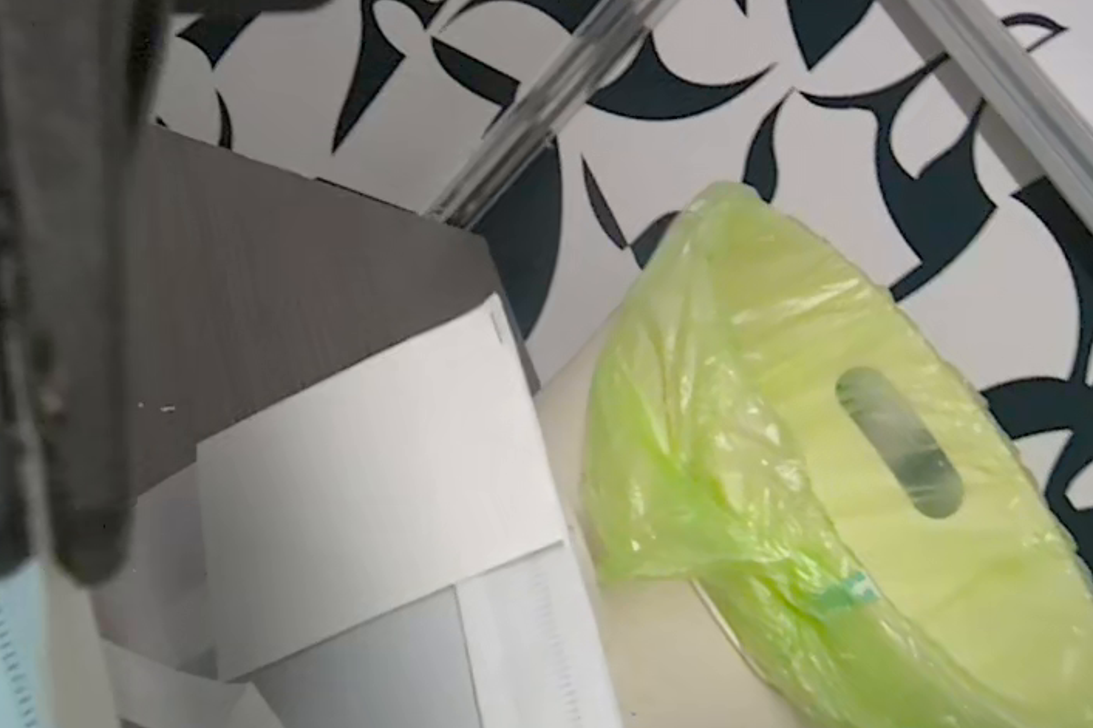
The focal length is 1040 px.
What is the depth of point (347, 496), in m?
0.351
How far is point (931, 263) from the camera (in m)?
0.684
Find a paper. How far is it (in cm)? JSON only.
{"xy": [382, 483], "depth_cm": 34.6}
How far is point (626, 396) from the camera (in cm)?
41.5
